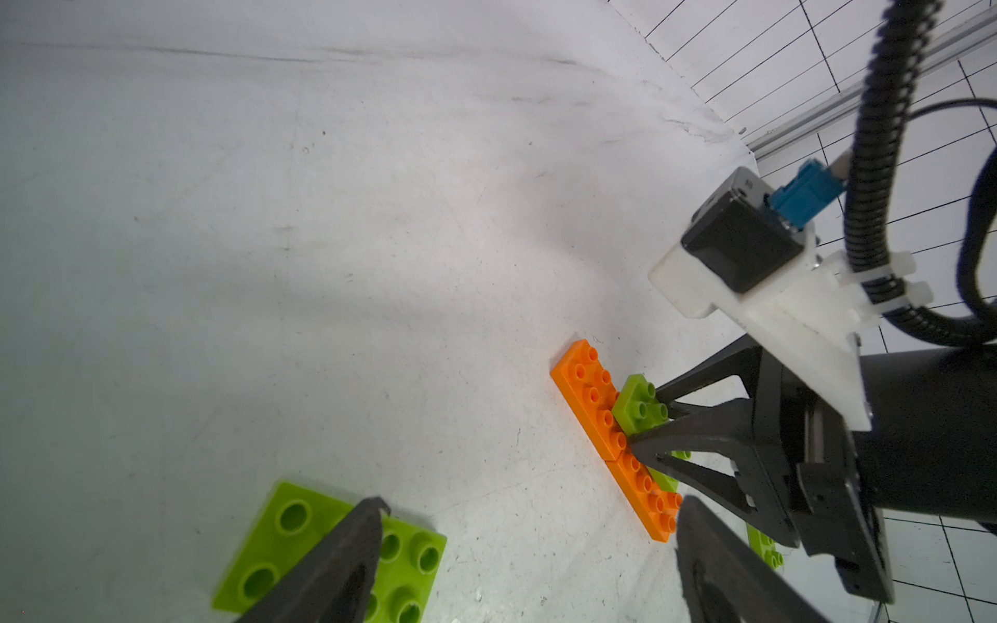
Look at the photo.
Self-check: in my camera frame, up or down to aim at the lime-green brick located at 302,513?
down

is the lime-green brick located at 302,513 left of the jaws
yes

